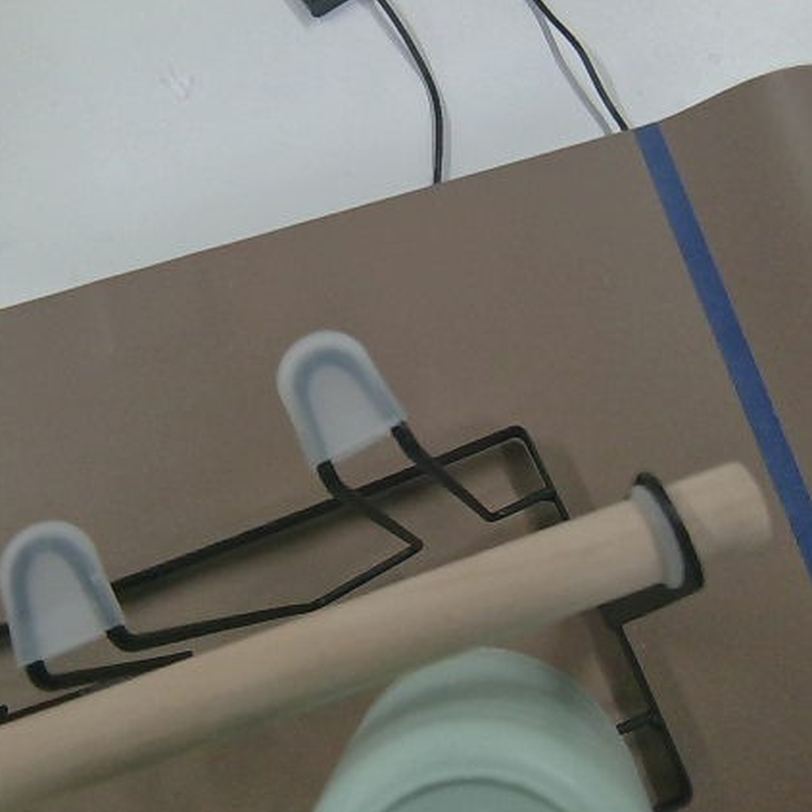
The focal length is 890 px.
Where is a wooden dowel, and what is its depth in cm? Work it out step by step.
Location: (521, 586)
Edges: (215, 649), (243, 728)
Span in pixels = sqrt((243 - 215)^2 + (728 - 649)^2) = 84 px
Real span ≈ 1.3 cm
Distance from the camera = focal length * real span / span in pixels = 890 * 1.3 / 84 = 13.8 cm
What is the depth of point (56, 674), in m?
0.319
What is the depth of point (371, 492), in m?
0.329
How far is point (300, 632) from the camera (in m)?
0.138
